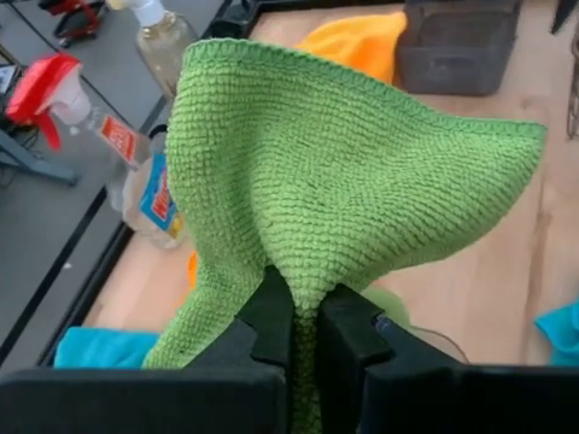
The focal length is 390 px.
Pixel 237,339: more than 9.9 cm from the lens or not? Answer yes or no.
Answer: No.
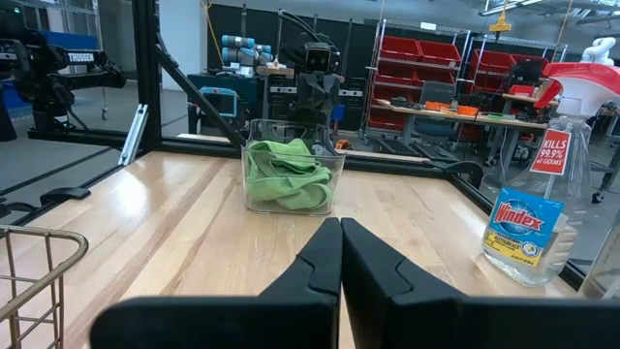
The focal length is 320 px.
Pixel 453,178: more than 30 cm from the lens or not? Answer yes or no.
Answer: Yes.
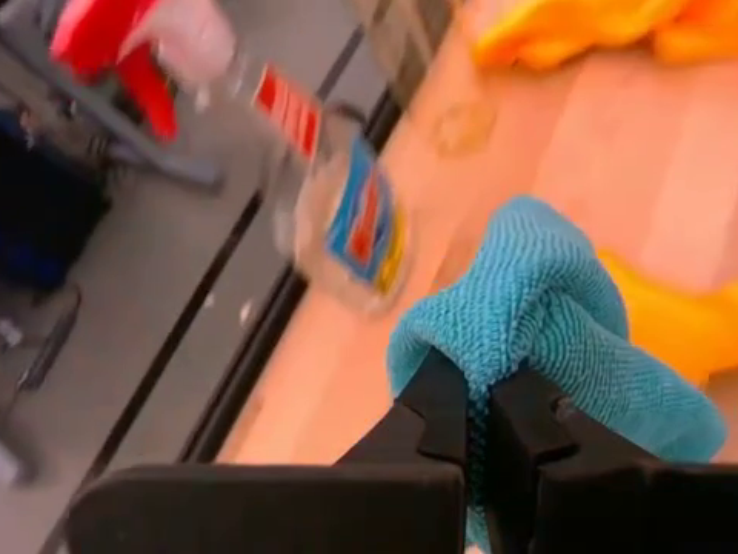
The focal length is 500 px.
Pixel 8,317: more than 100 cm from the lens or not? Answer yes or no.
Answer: Yes.
